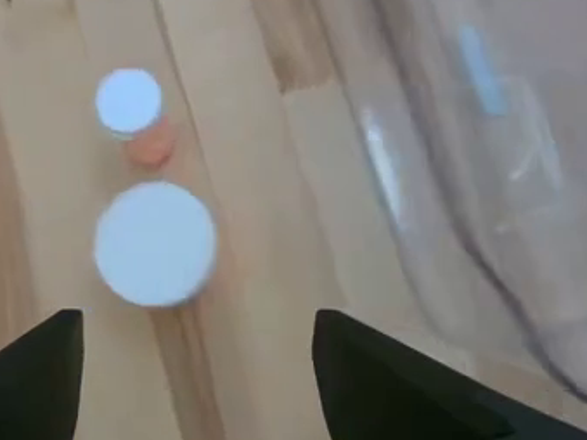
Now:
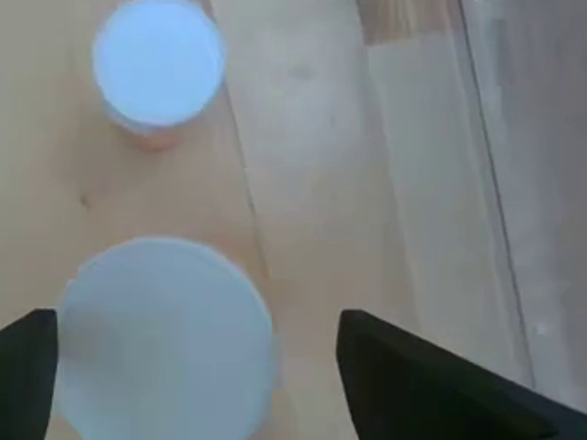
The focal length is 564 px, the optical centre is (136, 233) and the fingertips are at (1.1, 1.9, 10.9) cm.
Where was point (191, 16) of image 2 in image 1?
[146, 75]
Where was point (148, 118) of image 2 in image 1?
[126, 129]
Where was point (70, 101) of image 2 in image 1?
[96, 139]
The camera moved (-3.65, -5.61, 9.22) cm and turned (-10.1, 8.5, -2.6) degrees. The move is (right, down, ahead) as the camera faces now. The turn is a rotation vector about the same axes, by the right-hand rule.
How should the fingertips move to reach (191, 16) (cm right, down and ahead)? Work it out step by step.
Match in image 1: (146, 75)
Lens distortion: small
Without the rotation = (146, 75) rotated by (10.1, -8.5, 2.6) degrees = (70, -42)
Disparity in x = 70 − 191 = -121 px
Pixels from centre = 70 − 136 = -66 px
Depth = (focal length × move right − pixels from centre × move ahead) / disparity = (564 × (-3.65) − (-66) × 9.22) / (-121) = (-2058.6 − (-608.52)) / (-121) = -1450.08 / (-121) = 12.0 cm
Right of the camera = (x − centre x) × depth / focal length = (191 − 136) × 12.0 / 564 = 1.2 cm
Down from the camera = (y − centre y) × depth / focal length = (16 − 233) × 12.0 / 564 = -4.6 cm
Offset = (right, down, depth) − fingertips = (1.2, -4.6, 12.0) − (1.1, 1.9, 10.9) = (0.1, -6.5, 1.1) cm
Would closing now pinch that exact spot? no
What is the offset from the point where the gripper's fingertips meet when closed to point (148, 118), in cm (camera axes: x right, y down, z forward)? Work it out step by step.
Match in image 1: (126, 129)
Lens distortion: small
Without the rotation = (126, 129) rotated by (10.1, -8.5, 2.6) degrees = (46, 17)
Disparity in x = 46 − 148 = -102 px
Pixels from centre = 46 − 136 = -90 px
Depth = (focal length × move right − pixels from centre × move ahead) / disparity = (564 × (-3.65) − (-90) × 9.22) / (-102) = (-2058.6 − (-829.8)) / (-102) = -1228.8 / (-102) = 12.0 cm
Right of the camera = (x − centre x) × depth / focal length = (148 − 136) × 12.0 / 564 = 0.3 cm
Down from the camera = (y − centre y) × depth / focal length = (118 − 233) × 12.0 / 564 = -2.4 cm
Offset = (right, down, depth) − fingertips = (0.3, -2.4, 12.0) − (1.1, 1.9, 10.9) = (-0.8, -4.3, 1.1) cm
Would closing now pinch that exact spot? no
